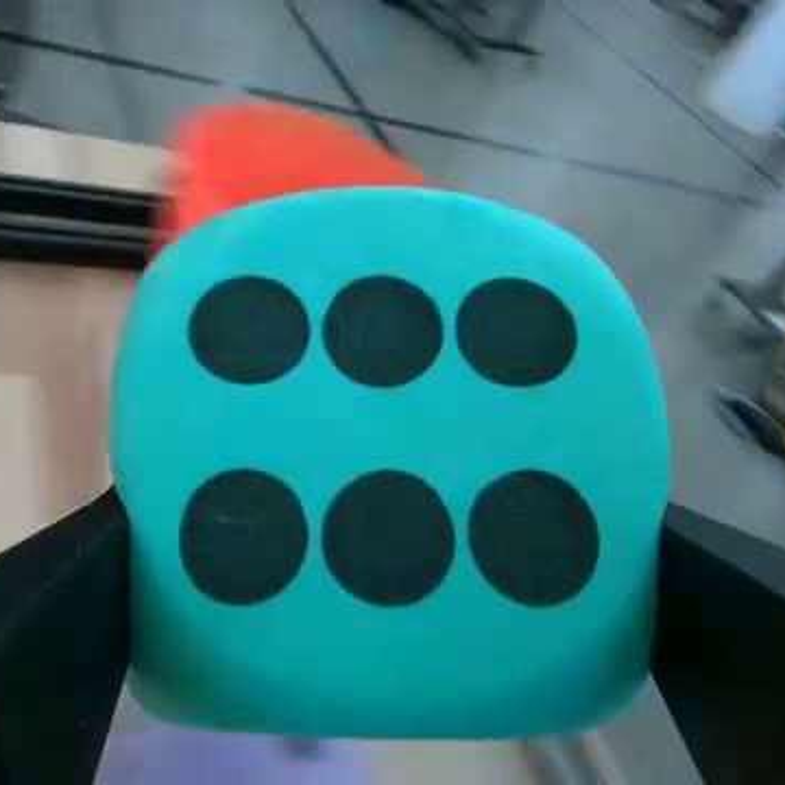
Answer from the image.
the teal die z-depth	0.093 m
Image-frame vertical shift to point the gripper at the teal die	up
